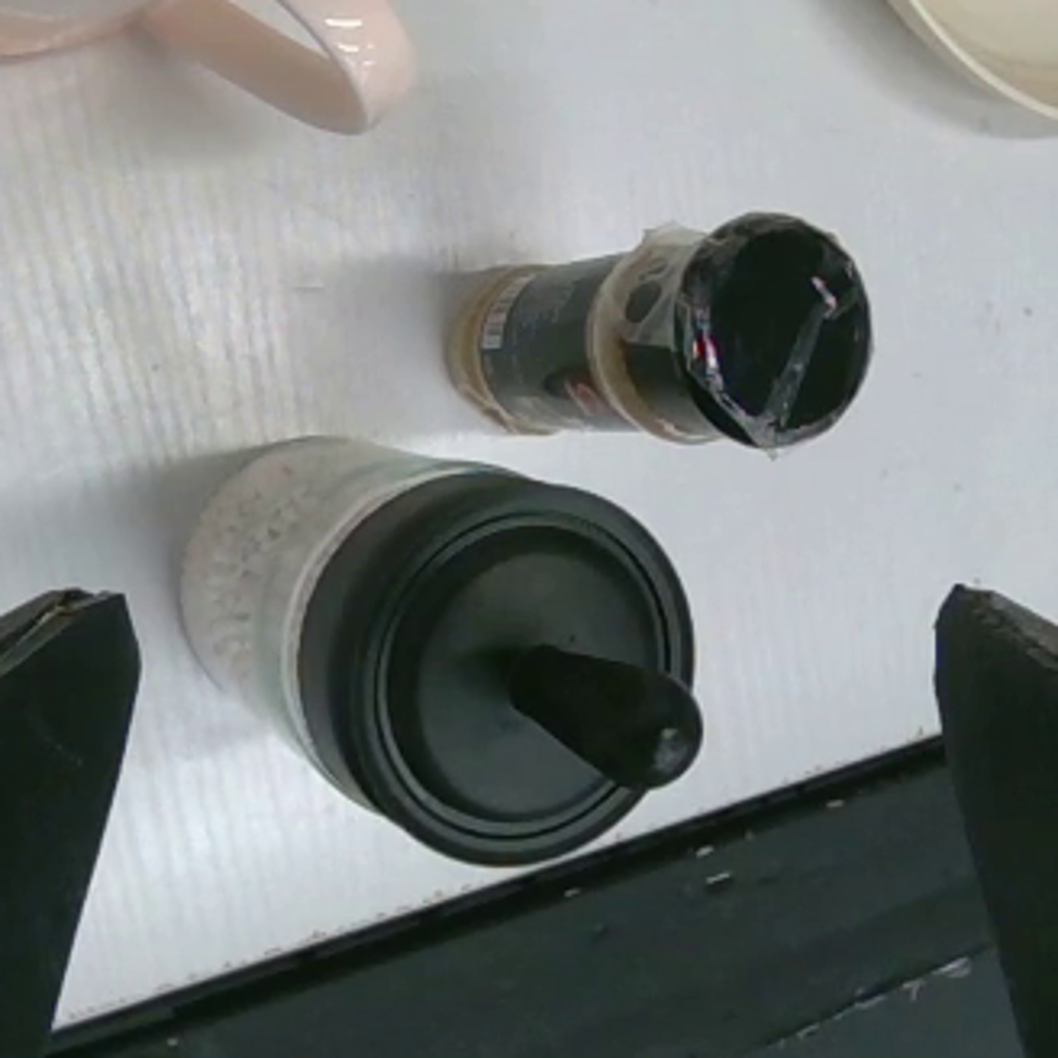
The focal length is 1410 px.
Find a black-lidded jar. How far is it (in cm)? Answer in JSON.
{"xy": [449, 649], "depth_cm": 21.3}
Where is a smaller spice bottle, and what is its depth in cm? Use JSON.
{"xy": [666, 337], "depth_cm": 24.1}
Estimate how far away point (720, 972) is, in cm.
37.8
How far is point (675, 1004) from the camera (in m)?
0.37
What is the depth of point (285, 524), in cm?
25.5
